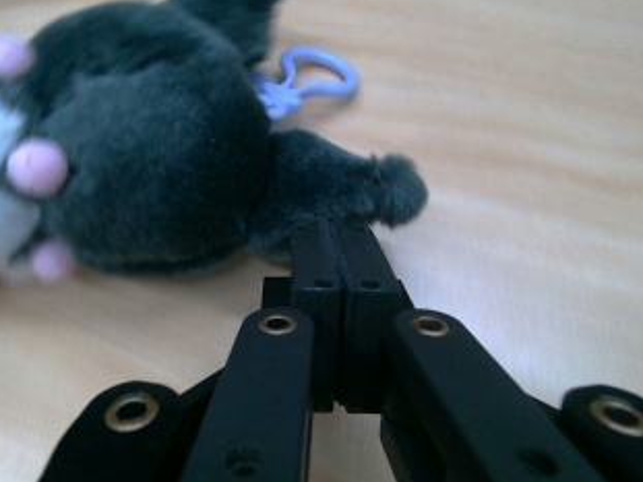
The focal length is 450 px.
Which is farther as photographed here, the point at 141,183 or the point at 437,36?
the point at 437,36

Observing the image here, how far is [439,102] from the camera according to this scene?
15.6 centimetres

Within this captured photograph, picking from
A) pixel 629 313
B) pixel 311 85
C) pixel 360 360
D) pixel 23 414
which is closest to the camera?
pixel 360 360

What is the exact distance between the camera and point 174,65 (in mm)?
98

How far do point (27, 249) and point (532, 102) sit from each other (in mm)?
161

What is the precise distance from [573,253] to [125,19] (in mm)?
131

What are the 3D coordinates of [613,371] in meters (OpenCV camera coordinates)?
(0.072, 0.032, 0.117)

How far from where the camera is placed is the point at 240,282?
0.112m

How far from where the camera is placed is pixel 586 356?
0.118 meters

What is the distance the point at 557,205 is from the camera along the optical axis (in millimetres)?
139

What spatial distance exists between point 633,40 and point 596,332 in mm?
123

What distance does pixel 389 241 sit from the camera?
5.10 inches

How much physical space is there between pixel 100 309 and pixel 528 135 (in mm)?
141

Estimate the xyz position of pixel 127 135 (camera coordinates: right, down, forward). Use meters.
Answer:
(-0.042, -0.023, 0.094)

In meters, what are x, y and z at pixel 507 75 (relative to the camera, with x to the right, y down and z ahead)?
(0.066, -0.059, 0.164)

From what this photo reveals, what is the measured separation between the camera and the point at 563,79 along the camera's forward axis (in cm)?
16.5

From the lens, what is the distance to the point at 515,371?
115mm

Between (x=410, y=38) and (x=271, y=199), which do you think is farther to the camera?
(x=410, y=38)

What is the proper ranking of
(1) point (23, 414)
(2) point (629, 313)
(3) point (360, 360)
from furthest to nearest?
(2) point (629, 313) → (1) point (23, 414) → (3) point (360, 360)

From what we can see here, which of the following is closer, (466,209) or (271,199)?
(271,199)

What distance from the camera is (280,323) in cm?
7.1

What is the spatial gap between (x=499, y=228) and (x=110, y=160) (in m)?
0.106
